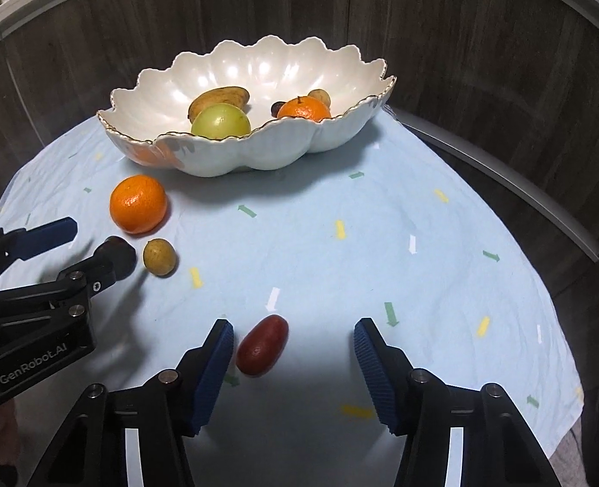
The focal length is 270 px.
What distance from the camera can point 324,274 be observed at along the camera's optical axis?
0.155 metres

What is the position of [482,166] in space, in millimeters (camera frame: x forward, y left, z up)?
(349, -301, 130)

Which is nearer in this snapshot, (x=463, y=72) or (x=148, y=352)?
(x=148, y=352)

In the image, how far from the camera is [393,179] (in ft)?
0.665

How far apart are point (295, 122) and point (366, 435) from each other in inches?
6.44

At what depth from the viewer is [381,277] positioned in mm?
153

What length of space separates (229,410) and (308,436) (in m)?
0.041

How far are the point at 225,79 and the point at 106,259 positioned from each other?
29.0cm

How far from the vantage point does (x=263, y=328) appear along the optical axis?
0.404 feet

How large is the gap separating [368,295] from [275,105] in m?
0.208

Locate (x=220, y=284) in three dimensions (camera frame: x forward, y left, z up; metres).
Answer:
(0.152, 0.046, -0.024)

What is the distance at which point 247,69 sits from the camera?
0.300m

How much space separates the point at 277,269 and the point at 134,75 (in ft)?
1.869

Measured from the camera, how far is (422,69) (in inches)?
12.21

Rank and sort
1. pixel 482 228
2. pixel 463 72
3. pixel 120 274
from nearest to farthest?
1. pixel 120 274
2. pixel 482 228
3. pixel 463 72

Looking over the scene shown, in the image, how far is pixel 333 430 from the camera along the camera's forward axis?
0.103 m

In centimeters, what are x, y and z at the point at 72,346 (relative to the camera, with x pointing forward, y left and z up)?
(6.9, 8.8, -3.9)

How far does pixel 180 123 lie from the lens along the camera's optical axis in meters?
0.258

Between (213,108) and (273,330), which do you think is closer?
(273,330)

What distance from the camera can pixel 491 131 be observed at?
0.996ft

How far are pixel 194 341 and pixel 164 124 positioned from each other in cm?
24.0

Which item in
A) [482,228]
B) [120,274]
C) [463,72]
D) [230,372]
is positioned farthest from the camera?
[463,72]

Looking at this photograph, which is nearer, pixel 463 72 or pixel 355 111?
pixel 355 111
